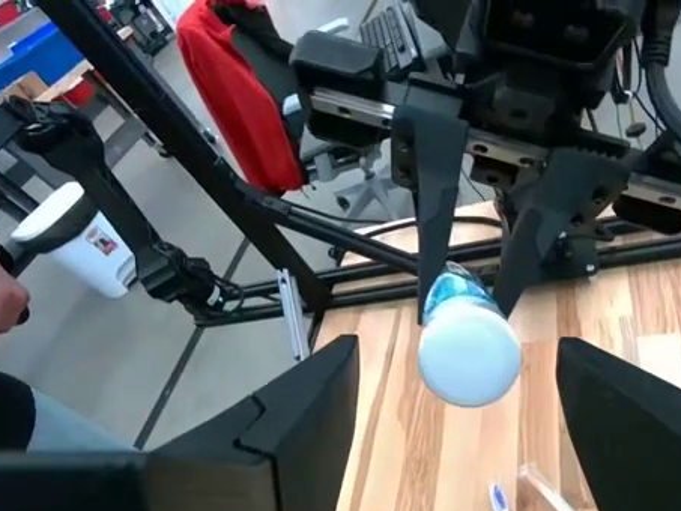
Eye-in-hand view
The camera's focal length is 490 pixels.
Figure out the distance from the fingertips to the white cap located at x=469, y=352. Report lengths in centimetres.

~0.7 centimeters.

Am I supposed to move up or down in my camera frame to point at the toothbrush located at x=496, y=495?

Down.

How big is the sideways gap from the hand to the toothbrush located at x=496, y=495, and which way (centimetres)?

7.5 centimeters to the right.

